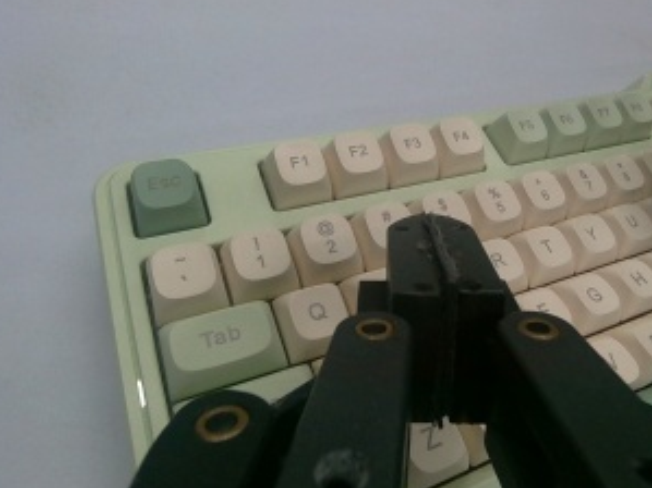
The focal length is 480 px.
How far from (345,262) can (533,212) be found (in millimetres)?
66

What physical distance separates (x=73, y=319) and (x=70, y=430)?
0.109 feet

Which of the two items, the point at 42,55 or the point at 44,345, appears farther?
the point at 42,55

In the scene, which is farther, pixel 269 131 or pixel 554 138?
pixel 269 131

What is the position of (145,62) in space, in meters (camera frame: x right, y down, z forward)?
(-0.081, -0.082, 0.224)

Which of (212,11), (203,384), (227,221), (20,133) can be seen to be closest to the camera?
(203,384)

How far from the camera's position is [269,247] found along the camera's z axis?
0.413 ft

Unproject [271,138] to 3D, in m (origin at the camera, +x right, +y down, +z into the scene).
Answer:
(-0.022, -0.044, 0.203)

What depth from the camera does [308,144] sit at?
0.14 m

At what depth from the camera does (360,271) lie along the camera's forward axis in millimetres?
132

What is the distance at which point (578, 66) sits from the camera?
26.8 cm

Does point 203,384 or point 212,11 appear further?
point 212,11

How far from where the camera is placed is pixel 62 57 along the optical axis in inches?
8.63

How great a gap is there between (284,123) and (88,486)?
14.8cm

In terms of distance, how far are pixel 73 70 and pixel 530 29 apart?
0.26m

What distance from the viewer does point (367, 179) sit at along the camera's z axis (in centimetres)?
14.5

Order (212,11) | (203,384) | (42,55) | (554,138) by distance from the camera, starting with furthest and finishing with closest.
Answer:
(212,11), (42,55), (554,138), (203,384)

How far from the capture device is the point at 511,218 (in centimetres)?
14.2

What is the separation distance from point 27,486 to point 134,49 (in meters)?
0.18

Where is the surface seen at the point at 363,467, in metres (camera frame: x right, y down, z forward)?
(0.004, 0.023, 0.049)

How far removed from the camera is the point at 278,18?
25.7cm

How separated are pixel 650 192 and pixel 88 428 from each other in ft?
0.64

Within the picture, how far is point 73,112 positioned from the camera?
0.657ft
